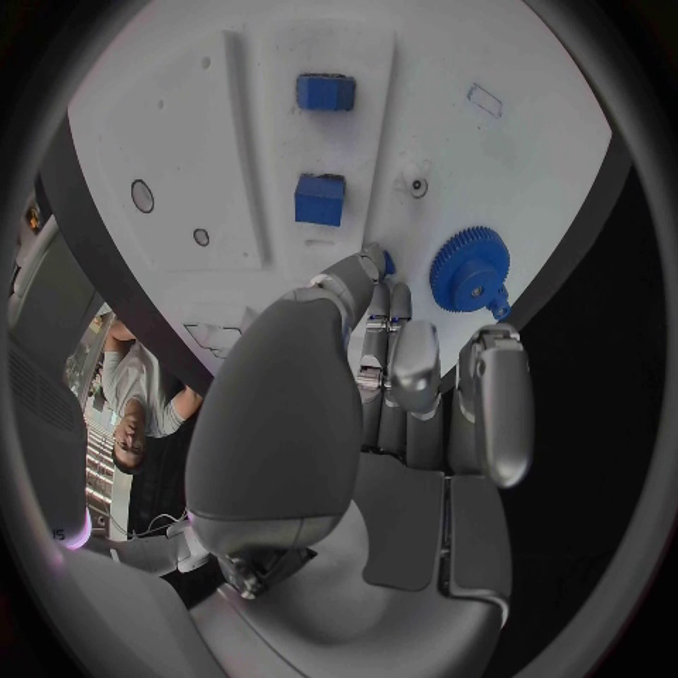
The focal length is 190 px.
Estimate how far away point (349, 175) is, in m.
0.079
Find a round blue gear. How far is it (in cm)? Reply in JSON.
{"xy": [469, 271], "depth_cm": 10.1}
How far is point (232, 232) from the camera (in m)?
0.100
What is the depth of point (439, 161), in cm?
7.3
